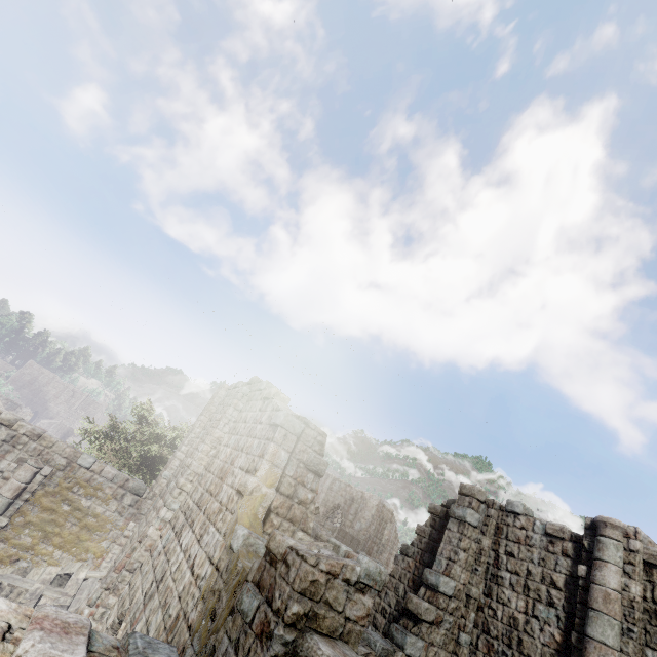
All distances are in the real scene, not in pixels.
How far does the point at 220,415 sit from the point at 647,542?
47.4 feet

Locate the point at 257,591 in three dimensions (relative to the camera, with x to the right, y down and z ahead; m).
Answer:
(-1.04, 3.85, 4.80)

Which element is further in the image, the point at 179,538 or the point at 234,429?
the point at 234,429

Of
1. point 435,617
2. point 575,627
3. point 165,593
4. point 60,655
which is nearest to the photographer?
point 60,655

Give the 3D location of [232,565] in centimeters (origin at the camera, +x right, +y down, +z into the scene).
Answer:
(-188, 463, 643)

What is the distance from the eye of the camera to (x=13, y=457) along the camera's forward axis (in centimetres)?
1352

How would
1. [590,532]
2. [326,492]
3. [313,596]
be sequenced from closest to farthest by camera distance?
[313,596], [590,532], [326,492]

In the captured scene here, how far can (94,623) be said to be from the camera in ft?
32.5

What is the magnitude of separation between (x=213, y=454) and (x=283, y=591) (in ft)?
29.7

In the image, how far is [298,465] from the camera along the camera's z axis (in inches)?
368

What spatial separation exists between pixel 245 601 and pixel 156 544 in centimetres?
813

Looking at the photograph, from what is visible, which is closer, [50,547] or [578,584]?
[578,584]

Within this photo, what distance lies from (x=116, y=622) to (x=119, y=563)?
75.7 inches

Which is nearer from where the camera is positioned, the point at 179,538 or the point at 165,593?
the point at 165,593

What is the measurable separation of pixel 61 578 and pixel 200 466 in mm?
7398

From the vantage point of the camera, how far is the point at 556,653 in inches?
356

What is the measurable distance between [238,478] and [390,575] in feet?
32.5

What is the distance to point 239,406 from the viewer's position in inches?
531

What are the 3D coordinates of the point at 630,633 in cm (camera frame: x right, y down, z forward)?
(743, 751, 808)

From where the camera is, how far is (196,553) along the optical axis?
26.5ft

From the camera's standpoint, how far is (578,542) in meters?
10.2

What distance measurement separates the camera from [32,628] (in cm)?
332

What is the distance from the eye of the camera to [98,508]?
14.5 meters
